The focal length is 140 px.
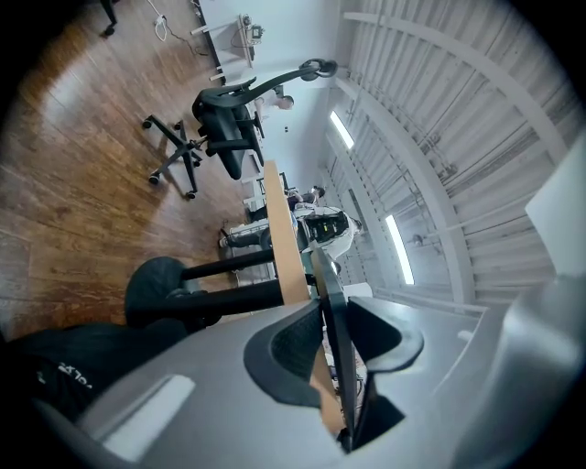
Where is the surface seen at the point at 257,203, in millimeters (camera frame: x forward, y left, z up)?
(2633, 720, 568)

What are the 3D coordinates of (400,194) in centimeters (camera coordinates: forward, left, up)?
(212.7, -193.9, 69.8)

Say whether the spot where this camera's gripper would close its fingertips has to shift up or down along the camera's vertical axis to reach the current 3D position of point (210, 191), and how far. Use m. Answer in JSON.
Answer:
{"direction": "up", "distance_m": 0.484}

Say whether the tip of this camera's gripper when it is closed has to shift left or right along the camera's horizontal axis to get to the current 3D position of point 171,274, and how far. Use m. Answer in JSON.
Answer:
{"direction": "left", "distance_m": 0.716}

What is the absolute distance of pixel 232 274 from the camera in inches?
50.74

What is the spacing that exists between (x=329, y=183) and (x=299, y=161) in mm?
1280

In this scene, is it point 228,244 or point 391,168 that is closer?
point 228,244

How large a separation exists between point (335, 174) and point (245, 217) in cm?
348.7

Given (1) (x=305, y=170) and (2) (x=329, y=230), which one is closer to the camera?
(2) (x=329, y=230)

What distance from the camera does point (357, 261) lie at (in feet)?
13.75

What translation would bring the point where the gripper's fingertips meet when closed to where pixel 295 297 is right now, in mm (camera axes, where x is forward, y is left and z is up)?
(20, 7, -11)

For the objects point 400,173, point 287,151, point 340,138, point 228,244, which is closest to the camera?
point 228,244

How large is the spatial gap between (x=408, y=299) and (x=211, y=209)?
11.531ft

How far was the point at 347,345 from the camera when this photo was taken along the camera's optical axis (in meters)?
0.07

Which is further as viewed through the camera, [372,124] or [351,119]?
[351,119]

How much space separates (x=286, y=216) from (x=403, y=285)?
3478 millimetres

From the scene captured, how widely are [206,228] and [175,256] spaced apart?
44.4 centimetres

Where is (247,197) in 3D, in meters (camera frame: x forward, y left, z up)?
(2.530, 0.895, 0.677)

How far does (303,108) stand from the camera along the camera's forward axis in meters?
2.86

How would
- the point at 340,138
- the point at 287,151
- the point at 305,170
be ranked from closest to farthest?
1. the point at 340,138
2. the point at 287,151
3. the point at 305,170

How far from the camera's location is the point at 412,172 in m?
1.52

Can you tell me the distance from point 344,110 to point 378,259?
3.73 metres

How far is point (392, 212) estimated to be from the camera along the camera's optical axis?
246.9 cm

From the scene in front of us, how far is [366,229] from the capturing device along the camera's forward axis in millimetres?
3431

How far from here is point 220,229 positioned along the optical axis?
1340mm

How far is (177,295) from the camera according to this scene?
20.75 inches

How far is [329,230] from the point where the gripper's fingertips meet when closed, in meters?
1.25
